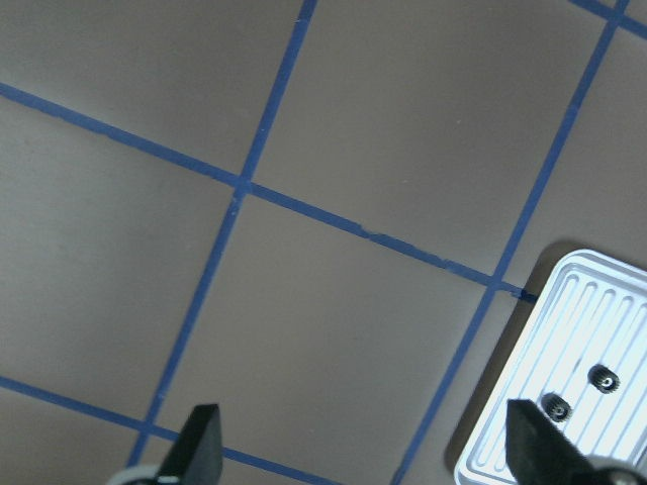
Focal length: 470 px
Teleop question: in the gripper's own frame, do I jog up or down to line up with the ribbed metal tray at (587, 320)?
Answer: down
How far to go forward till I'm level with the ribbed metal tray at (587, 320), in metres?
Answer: 0.255
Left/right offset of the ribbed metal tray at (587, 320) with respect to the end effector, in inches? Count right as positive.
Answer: 8.7
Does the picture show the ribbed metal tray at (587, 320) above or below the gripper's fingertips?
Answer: above
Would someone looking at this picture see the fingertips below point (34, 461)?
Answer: no
